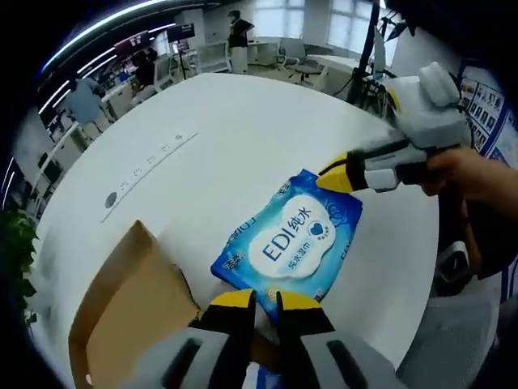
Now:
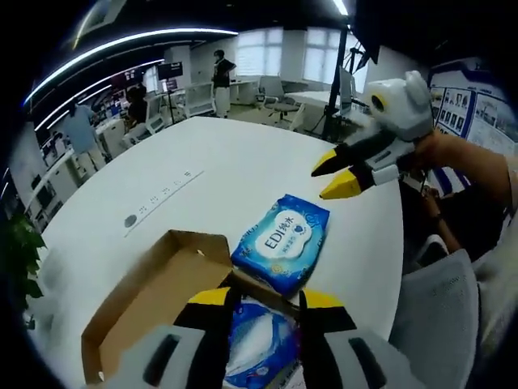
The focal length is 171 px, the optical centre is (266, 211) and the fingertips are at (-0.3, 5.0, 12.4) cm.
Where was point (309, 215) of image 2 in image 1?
[334, 207]
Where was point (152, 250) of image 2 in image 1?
[120, 246]
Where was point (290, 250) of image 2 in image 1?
[301, 264]
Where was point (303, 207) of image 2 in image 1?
[327, 193]
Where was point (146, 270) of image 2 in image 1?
[116, 269]
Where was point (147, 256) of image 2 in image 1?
[116, 252]
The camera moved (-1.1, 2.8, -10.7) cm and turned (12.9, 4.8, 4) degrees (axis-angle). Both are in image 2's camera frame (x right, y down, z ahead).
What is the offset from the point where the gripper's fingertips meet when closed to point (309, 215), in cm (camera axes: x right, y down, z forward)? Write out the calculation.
Match in image 1: (334, 207)
Lens distortion: small
Without the rotation = (334, 207) rotated by (-12.9, -4.8, -4) degrees = (320, 241)
Disparity in y = 241 - 215 = 26 px
Pixels from centre = 241 - 211 = 30 px
Depth = (focal length * move down - pixels from centre * move ahead) / disparity = (171 * 2.8 - 30 * (-10.7)) / 26 = (478.8 - (-321)) / 26 = 799.8 / 26 = 30.8 cm
Right of the camera ≈ 7.9 cm
Down from the camera ≈ 0.9 cm
Offset = (right, down, depth) - fingertips = (7.9, 0.9, 30.8) - (-0.3, 5.0, 12.4) = (8.2, -4.1, 18.4) cm
Would closing now pinch that exact spot? no
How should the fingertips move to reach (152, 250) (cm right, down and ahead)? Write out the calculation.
Match in image 1: (120, 246)
Lens distortion: too large to triangulate
Estimated depth ≈ 23.3 cm
Right of the camera ≈ -19.1 cm
Down from the camera ≈ 6.6 cm
Offset = (right, down, depth) - fingertips = (-19.1, 6.6, 23.3) - (-0.3, 5.0, 12.4) = (-18.8, 1.6, 10.9) cm
Would closing now pinch that exact spot? no
